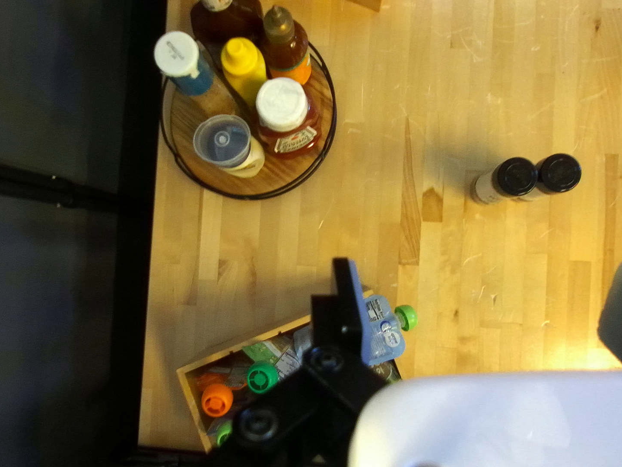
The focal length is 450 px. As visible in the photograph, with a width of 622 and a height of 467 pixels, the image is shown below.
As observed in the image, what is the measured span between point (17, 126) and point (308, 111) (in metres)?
0.406

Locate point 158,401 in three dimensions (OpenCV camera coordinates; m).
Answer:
(-0.220, 0.242, 0.641)

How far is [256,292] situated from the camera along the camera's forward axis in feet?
2.107

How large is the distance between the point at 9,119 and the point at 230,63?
0.334m

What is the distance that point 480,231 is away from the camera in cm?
63.0

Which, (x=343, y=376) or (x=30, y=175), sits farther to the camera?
(x=30, y=175)

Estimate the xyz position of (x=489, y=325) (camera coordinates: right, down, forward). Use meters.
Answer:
(0.241, 0.125, 0.623)

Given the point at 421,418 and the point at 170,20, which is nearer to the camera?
the point at 421,418

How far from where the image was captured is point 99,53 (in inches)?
31.01

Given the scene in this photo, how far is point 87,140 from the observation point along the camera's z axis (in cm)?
76.2

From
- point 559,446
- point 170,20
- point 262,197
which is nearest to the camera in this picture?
point 559,446

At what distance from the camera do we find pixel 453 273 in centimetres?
62.9

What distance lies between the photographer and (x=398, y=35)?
0.649 meters

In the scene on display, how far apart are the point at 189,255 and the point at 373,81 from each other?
0.360m

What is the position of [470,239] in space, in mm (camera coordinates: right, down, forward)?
(218, 9, 631)

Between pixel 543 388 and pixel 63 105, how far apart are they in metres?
0.785

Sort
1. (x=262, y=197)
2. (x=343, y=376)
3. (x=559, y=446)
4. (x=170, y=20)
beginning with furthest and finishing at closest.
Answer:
(x=170, y=20), (x=262, y=197), (x=343, y=376), (x=559, y=446)

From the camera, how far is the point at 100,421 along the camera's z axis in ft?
2.638

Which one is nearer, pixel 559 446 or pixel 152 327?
pixel 559 446

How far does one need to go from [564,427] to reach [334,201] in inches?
22.68

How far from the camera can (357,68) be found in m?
0.650

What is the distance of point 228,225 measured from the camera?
64.9 cm

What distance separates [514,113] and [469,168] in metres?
0.096
